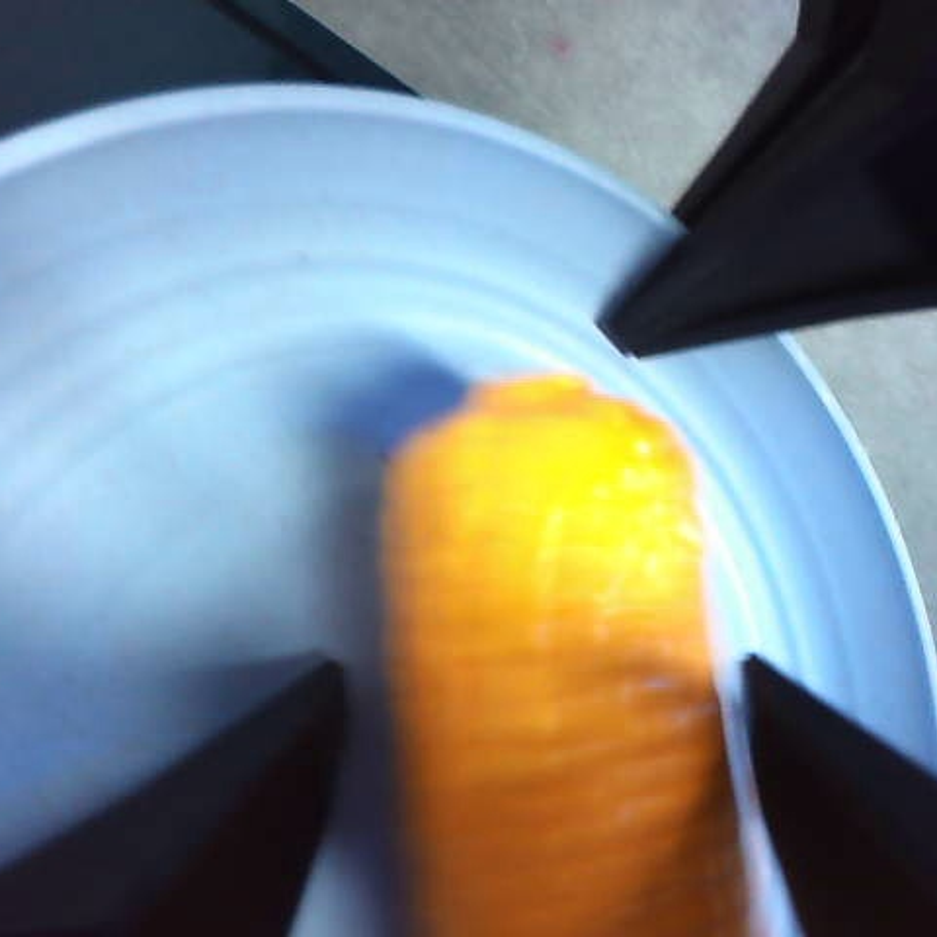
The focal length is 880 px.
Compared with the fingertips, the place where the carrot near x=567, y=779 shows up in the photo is lower.
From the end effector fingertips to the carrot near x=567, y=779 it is 0.024m.
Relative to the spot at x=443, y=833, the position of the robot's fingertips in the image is higher.
